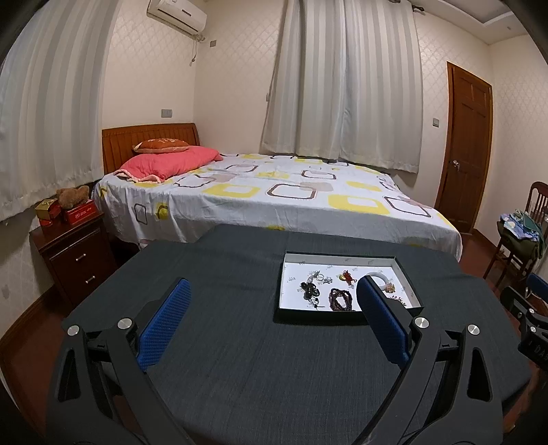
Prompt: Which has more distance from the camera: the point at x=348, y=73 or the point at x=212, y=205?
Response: the point at x=348, y=73

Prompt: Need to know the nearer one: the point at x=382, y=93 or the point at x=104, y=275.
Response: the point at x=104, y=275

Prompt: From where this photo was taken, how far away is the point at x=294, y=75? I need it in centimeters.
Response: 173 cm

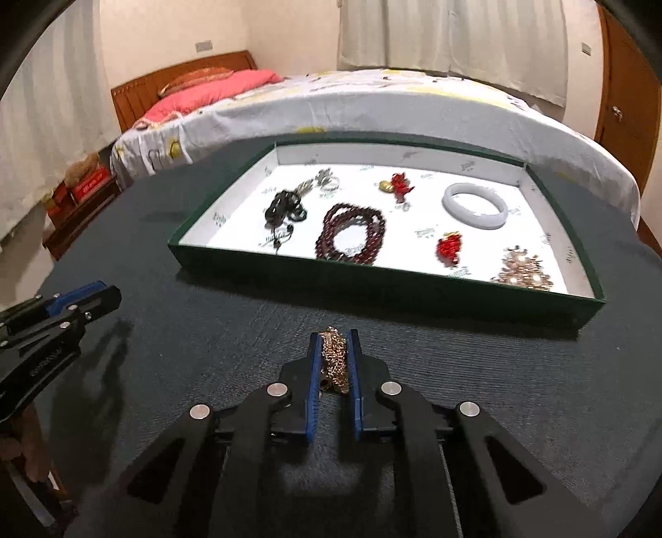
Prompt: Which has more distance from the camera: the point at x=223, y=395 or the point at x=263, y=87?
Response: the point at x=263, y=87

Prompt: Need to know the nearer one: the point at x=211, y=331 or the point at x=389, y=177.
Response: the point at x=211, y=331

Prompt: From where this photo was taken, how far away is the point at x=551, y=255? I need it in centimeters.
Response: 16 cm

